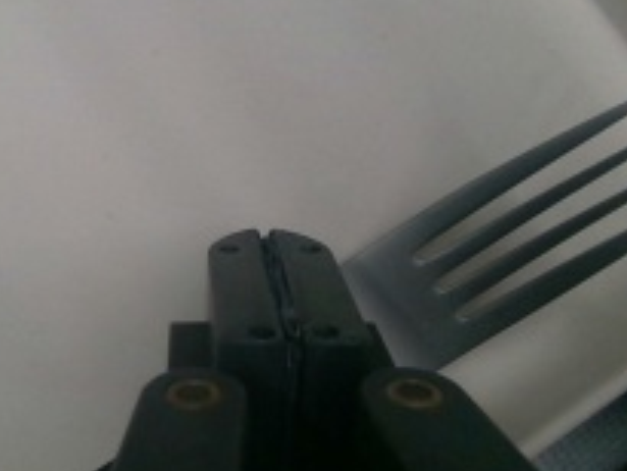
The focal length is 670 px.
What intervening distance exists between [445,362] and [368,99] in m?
0.05

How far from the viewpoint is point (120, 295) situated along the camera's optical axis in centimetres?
11.2

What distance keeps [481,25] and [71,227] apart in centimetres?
8.1

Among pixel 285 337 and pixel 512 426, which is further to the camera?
pixel 512 426

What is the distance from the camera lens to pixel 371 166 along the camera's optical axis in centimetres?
12.1

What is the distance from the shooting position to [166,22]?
0.12 metres

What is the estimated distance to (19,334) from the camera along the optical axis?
0.11m

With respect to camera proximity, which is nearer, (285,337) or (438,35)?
(285,337)

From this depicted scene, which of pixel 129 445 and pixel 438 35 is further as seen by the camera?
pixel 438 35

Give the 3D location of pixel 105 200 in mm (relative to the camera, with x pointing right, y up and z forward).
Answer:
(-37, 6, 113)

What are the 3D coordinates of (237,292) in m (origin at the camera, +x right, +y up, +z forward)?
(-0.010, -0.007, 0.084)

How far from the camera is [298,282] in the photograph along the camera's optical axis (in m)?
0.09

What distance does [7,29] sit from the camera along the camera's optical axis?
112 millimetres

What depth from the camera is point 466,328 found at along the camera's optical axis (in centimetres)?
12.2

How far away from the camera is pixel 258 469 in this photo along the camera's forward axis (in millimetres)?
76

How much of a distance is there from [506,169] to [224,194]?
1.96 inches

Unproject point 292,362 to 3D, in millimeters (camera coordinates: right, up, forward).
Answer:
(-3, -15, 77)

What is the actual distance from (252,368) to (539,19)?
8.7 centimetres

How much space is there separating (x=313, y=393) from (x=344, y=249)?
4.6 centimetres

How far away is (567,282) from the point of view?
4.89 inches

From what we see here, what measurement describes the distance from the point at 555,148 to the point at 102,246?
0.08 metres
